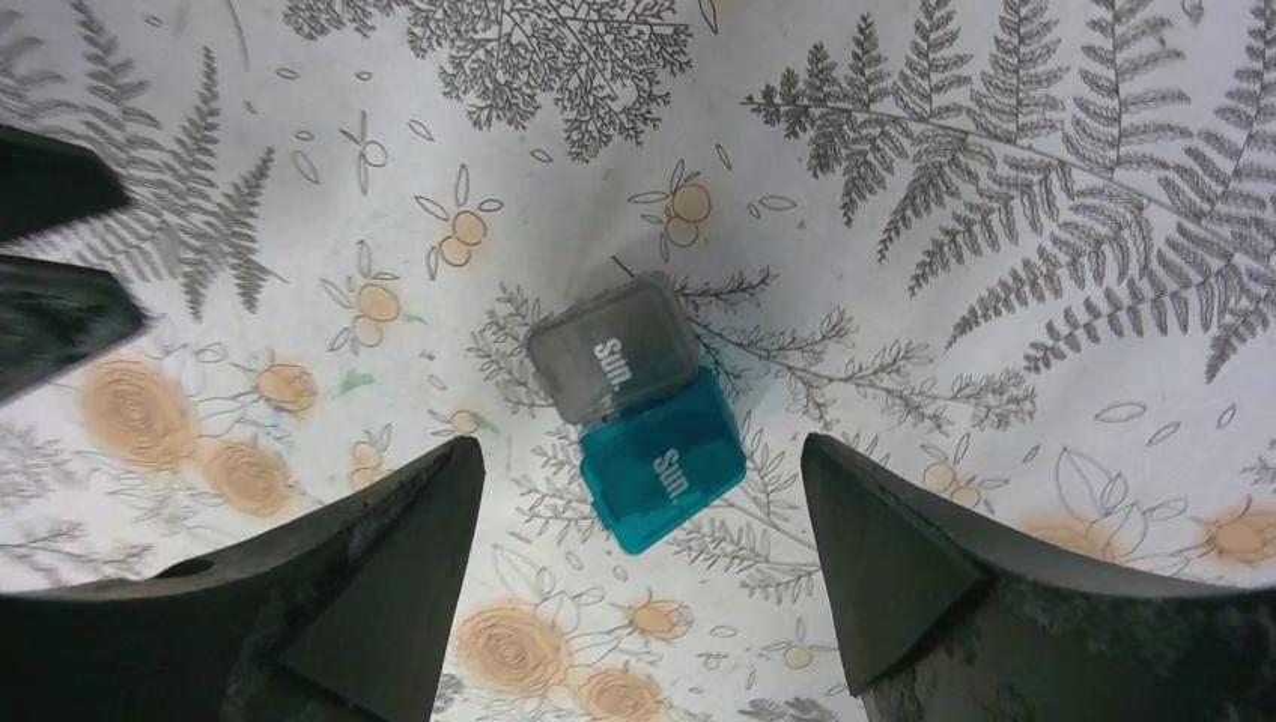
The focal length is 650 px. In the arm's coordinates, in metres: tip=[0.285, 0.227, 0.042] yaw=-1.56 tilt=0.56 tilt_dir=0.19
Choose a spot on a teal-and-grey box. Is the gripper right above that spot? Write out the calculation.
Teal-and-grey box: at (638, 414)
Going straight down, the gripper lands at: (645, 431)
Gap right in the image: about -0.002 m
Gap up in the image: about 0.003 m
Image right, in the arm's axes = (cos(yaw), sin(yaw)) = (cos(-1.56), sin(-1.56)) = (0.011, -1.000)
Image up, in the arm's axes = (-sin(yaw), cos(yaw)) = (1.000, 0.011)
Move = gap right * image right + gap up * image up = -0.002 * (0.011, -1.000) + 0.003 * (1.000, 0.011) = (0.003, 0.002) m
Goal = tip + move = (0.285, 0.227) + (0.003, 0.002) = (0.288, 0.229) m
Distance to move = sqrt(0.003^2 + 0.002^2) = 0.004 m
Lined up (within 0.02 m)? 0.004 < 0.02, so yes
